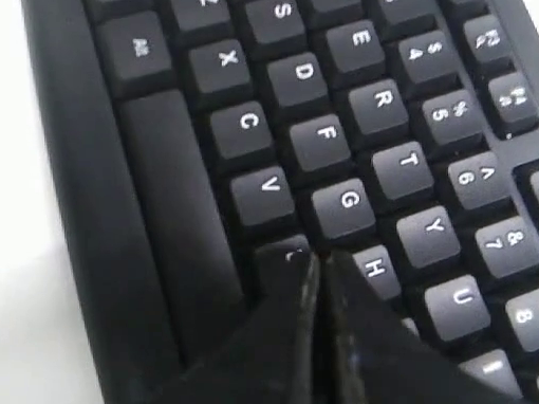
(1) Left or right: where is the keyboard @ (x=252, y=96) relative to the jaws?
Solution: left
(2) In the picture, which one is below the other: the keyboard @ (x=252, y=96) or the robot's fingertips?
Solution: the robot's fingertips
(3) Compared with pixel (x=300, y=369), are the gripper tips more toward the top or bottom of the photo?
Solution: top
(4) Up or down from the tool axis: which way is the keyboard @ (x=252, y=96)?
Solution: up
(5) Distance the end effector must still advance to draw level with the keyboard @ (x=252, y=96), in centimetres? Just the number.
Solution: 4.2
